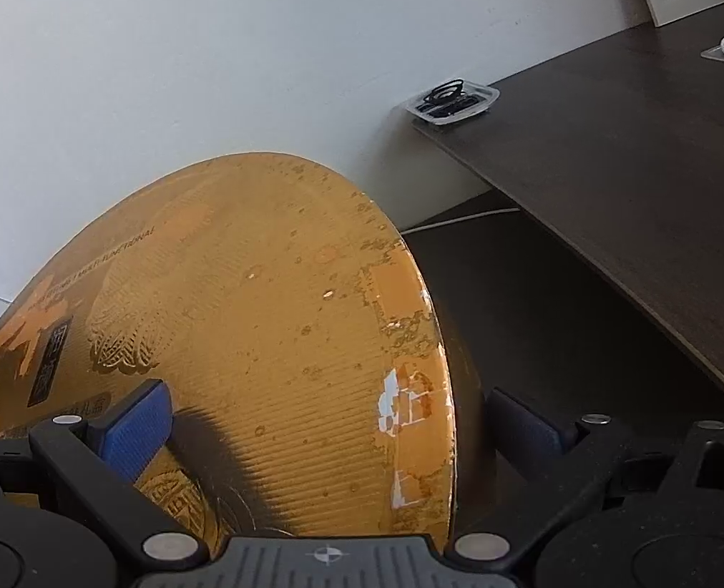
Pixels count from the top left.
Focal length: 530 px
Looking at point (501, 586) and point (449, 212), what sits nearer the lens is point (501, 586).
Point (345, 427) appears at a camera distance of 11 cm.
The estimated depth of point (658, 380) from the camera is 33 cm.
